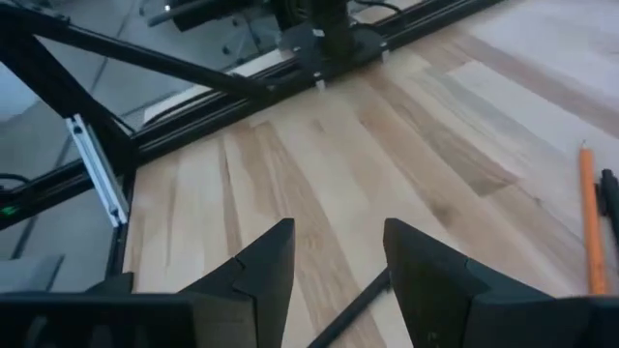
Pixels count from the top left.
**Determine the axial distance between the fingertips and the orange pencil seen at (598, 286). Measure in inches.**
Approx. 2.9in.

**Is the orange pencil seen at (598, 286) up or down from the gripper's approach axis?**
Down.

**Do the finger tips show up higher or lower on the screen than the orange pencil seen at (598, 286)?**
Higher.

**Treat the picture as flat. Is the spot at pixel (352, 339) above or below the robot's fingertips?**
Below.

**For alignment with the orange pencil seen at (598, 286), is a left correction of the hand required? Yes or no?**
No.

